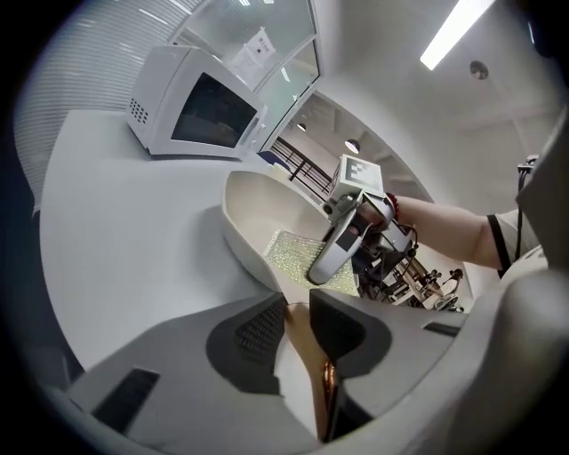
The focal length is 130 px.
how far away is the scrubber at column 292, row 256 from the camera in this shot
approx. 6 in

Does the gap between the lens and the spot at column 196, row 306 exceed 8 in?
no

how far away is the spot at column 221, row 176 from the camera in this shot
approx. 14 in

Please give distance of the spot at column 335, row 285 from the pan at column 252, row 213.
approx. 10 in

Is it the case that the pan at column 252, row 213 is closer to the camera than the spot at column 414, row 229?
no

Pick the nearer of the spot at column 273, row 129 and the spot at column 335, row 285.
the spot at column 335, row 285

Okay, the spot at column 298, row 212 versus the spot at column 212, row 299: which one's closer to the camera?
the spot at column 212, row 299

